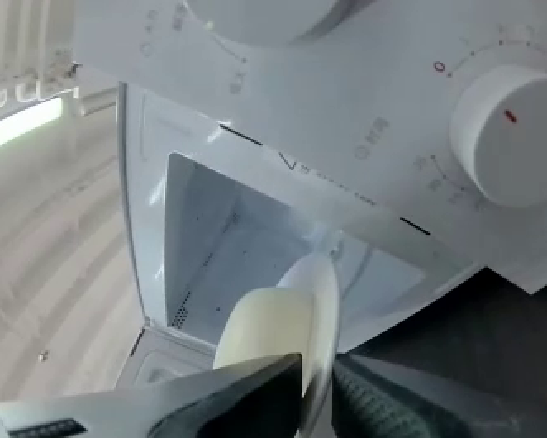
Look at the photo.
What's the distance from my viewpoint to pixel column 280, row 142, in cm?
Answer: Around 8.6 centimeters
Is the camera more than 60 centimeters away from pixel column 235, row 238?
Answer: No
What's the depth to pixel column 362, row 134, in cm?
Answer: Around 7.3 centimeters
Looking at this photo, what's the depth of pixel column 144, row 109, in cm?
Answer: Around 12.3 centimeters
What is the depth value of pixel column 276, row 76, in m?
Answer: Around 0.068 meters
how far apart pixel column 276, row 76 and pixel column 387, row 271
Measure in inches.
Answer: Around 6.8 inches
